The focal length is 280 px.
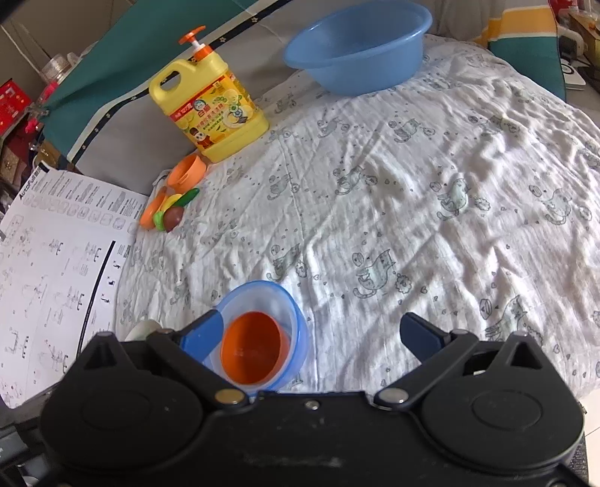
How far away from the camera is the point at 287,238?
316mm

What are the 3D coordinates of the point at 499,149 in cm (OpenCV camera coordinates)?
(19.5, -10.2, 22.8)

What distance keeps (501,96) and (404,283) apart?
290mm

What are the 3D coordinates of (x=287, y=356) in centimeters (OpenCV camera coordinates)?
(-1.8, 8.2, 19.7)

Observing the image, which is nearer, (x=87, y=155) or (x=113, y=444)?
(x=113, y=444)

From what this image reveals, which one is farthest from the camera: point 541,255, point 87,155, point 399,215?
point 87,155

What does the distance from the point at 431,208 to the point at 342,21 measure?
465 mm

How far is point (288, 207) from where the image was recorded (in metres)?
0.346

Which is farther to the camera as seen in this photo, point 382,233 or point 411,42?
point 411,42

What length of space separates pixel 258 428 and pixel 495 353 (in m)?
0.077

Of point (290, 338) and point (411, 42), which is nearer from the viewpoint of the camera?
point (290, 338)

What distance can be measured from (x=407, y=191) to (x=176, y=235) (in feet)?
1.293

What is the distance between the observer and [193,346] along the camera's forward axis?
10.1 cm

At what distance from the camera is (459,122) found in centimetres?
27.7

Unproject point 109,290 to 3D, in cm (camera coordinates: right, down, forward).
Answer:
(-45.9, 9.8, 50.7)

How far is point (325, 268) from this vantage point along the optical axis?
0.269 metres

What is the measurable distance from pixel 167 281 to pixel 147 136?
0.446 m

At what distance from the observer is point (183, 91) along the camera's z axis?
396 millimetres

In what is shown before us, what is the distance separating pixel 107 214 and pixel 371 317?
0.750 meters

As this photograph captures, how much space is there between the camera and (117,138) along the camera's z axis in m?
0.587

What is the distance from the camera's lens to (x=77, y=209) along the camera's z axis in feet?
1.866

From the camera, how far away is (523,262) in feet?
0.569

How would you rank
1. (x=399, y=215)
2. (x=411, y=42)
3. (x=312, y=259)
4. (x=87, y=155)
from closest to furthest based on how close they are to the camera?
(x=399, y=215) → (x=312, y=259) → (x=411, y=42) → (x=87, y=155)
